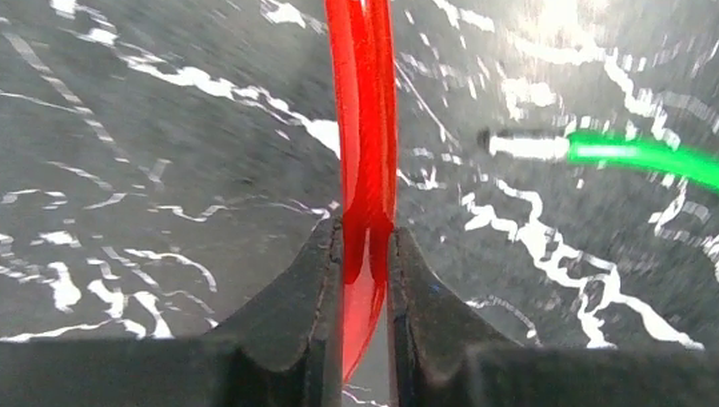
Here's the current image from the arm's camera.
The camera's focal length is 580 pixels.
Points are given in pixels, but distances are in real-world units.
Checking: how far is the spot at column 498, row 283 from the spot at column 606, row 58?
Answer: 10.7 centimetres
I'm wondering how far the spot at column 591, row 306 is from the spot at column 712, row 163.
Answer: 8.2 centimetres
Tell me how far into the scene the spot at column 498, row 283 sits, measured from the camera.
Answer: 26.0 centimetres
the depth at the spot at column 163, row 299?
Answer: 25.9 centimetres
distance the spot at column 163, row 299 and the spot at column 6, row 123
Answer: 9.6 centimetres
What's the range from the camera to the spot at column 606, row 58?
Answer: 22.4 centimetres
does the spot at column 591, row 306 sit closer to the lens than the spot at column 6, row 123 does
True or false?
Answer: false
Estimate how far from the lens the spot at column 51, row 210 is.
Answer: 24.2 centimetres
